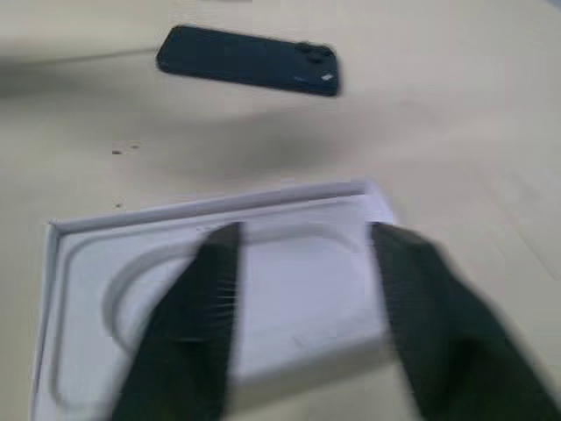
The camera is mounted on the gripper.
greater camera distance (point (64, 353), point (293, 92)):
point (293, 92)
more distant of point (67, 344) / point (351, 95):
point (351, 95)
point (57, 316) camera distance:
14.8 cm
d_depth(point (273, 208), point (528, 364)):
14.4 cm
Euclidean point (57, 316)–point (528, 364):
16.5 cm
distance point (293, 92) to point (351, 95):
5.3 cm
